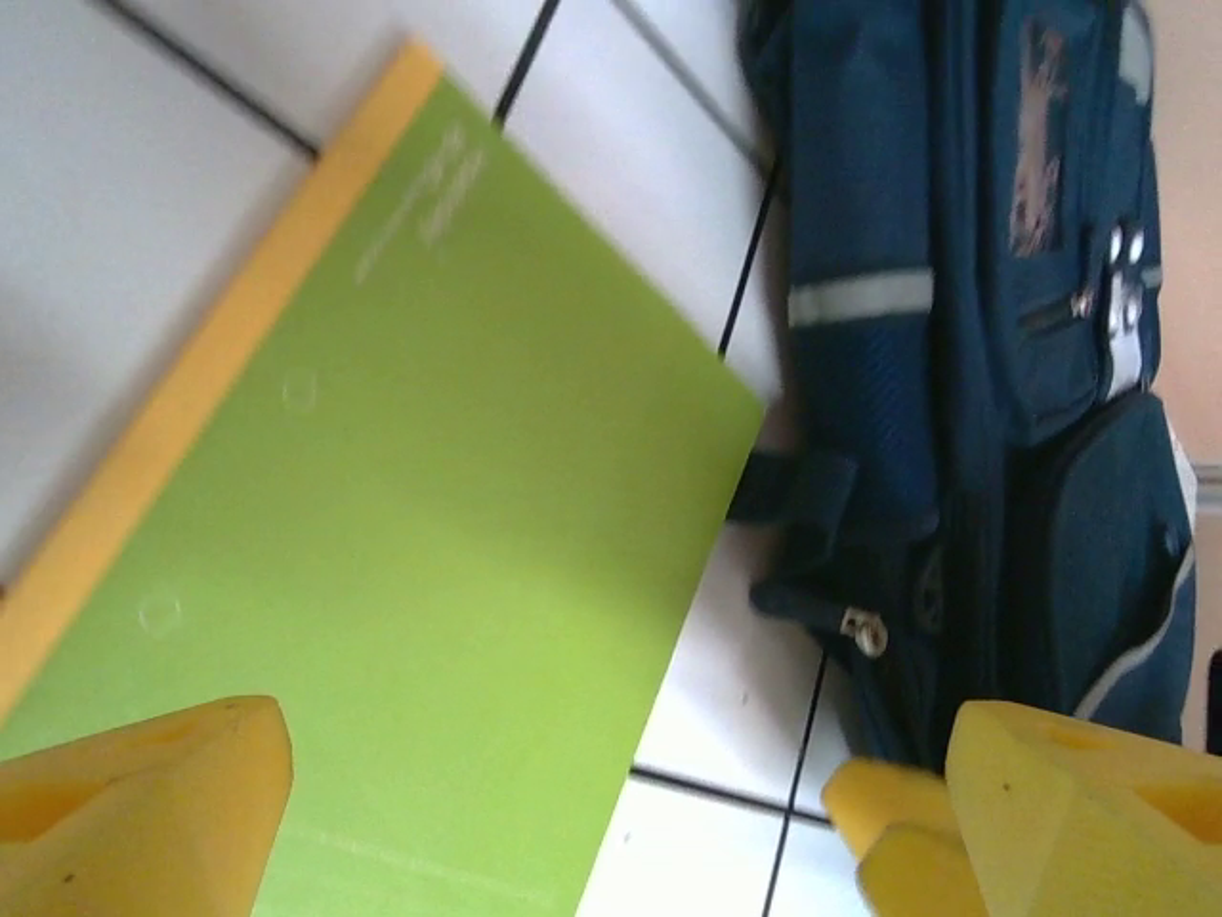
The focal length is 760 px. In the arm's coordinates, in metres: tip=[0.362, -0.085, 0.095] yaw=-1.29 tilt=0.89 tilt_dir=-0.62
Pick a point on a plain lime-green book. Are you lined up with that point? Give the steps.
Plain lime-green book: at (421, 574)
Going straight down, the gripper lands at: (327, 643)
Offset right in the image ≈ 0.020 m
Offset up in the image ≈ 0.013 m
Image right, in the arm's axes = (cos(yaw), sin(yaw)) = (cos(-1.29), sin(-1.29)) = (0.277, -0.961)
Image up, in the arm's axes = (-sin(yaw), cos(yaw)) = (0.961, 0.277)
Move = offset right * image right + offset up * image up = 0.020 * (0.277, -0.961) + 0.013 * (0.961, 0.277) = (0.018, -0.016) m
Target = tip + move = (0.362, -0.085) + (0.018, -0.016) = (0.380, -0.101) m
Distance to move = sqrt(0.018^2 + (-0.016)^2) = 0.024 m
Lined up (within 0.02 m)? 0.024 >= 0.02, so no
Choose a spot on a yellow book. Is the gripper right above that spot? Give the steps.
Yellow book: at (191, 388)
Going straight down, the gripper lands at: (327, 643)
Offset right in the image ≈ -0.027 m
Offset up in the image ≈ 0.050 m
Image right, in the arm's axes = (cos(yaw), sin(yaw)) = (cos(-1.29), sin(-1.29)) = (0.277, -0.961)
Image up, in the arm's axes = (-sin(yaw), cos(yaw)) = (0.961, 0.277)
Move = offset right * image right + offset up * image up = -0.027 * (0.277, -0.961) + 0.050 * (0.961, 0.277) = (0.041, 0.040) m
Target = tip + move = (0.362, -0.085) + (0.041, 0.040) = (0.403, -0.045) m
Distance to move = sqrt(0.041^2 + 0.040^2) = 0.057 m
Lined up (within 0.02 m)? 0.057 >= 0.02, so no
